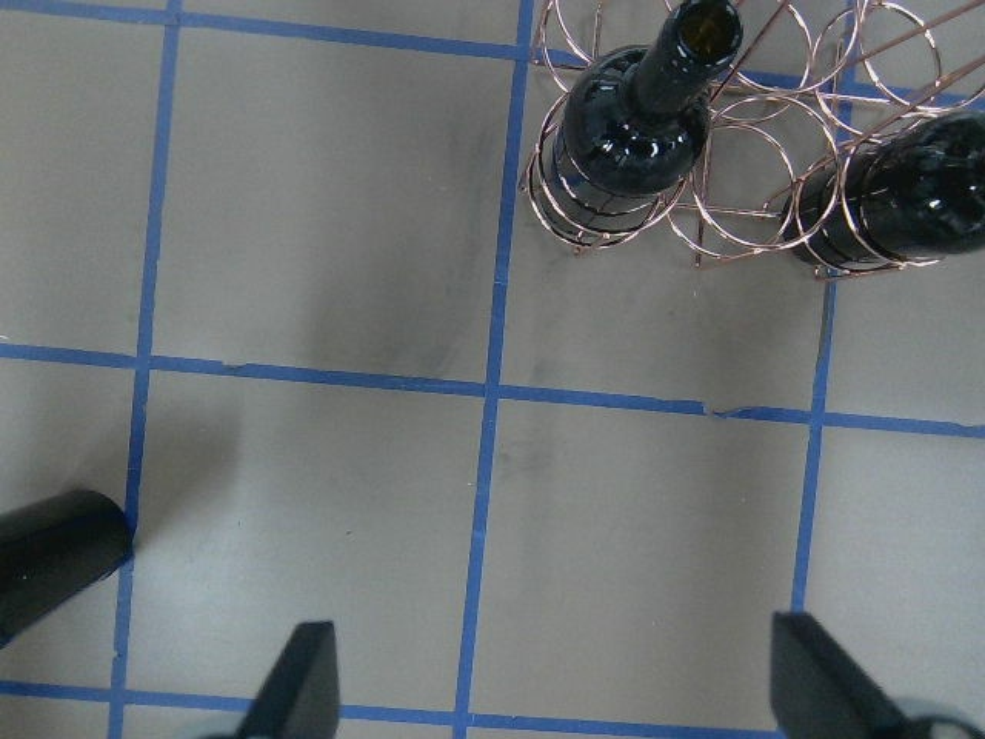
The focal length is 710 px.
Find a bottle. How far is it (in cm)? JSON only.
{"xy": [634, 123], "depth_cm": 33.2}
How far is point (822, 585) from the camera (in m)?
0.521
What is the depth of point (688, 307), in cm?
50.9
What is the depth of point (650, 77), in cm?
29.7
